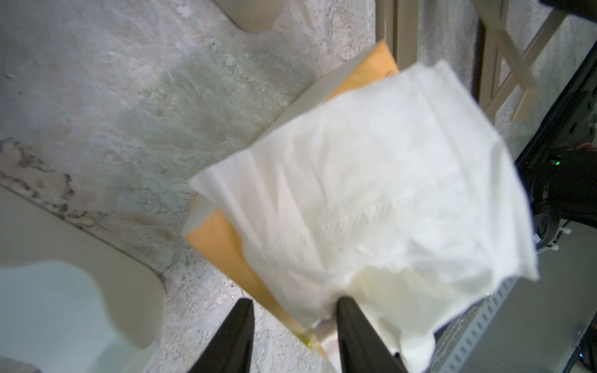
What's the distance to the spot at (x=91, y=168) from the camera position?
=> 9.2 cm
What's the distance to the spot at (x=100, y=246) from the camera position?
=> 9.7 cm
What's the distance to the spot at (x=183, y=206) from the camera position?
=> 10.8 cm
What's the distance to the spot at (x=62, y=25) from the camera position?
=> 8.1 cm
What's the distance to the spot at (x=53, y=23) from the camera position?
=> 8.0 cm
What's the distance to the spot at (x=191, y=76) from the camera position?
=> 10.0 cm
At what distance from the camera does the spot at (x=170, y=255) appear?
=> 11.0 cm
